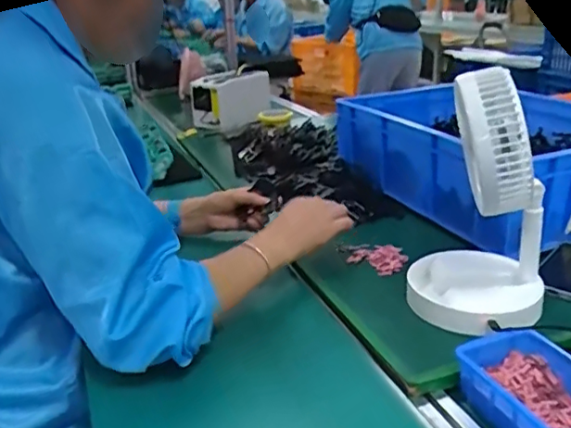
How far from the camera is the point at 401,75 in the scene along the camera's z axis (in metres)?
2.124

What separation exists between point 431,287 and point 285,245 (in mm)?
188

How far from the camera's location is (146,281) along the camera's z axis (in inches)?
23.29

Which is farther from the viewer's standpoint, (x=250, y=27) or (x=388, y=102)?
(x=250, y=27)

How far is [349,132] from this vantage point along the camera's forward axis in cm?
104.3

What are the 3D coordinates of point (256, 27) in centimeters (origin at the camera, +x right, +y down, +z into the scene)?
(-10.1, -64.7, 201.0)

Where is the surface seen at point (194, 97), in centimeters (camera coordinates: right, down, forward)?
(-21.7, -27.6, 137.6)

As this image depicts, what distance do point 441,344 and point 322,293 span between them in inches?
7.65

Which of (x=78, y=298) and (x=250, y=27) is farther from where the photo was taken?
(x=250, y=27)

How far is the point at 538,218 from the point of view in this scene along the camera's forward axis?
639mm

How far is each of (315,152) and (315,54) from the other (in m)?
1.113

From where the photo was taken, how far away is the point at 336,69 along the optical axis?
2273mm

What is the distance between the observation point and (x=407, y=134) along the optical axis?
0.893 meters

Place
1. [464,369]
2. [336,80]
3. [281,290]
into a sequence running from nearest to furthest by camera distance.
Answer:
[464,369] → [281,290] → [336,80]

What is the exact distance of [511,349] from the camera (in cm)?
58.2

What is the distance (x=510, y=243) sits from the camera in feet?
2.462

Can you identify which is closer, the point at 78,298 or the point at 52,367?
the point at 78,298

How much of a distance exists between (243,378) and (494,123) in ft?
1.233

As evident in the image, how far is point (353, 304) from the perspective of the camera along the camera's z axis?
729mm

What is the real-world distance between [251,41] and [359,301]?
1.544 m

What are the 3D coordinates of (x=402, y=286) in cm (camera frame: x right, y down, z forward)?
(14.6, 9.0, 72.1)

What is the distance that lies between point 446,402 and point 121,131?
1.376 ft

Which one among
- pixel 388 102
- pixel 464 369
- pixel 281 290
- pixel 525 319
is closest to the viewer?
pixel 464 369
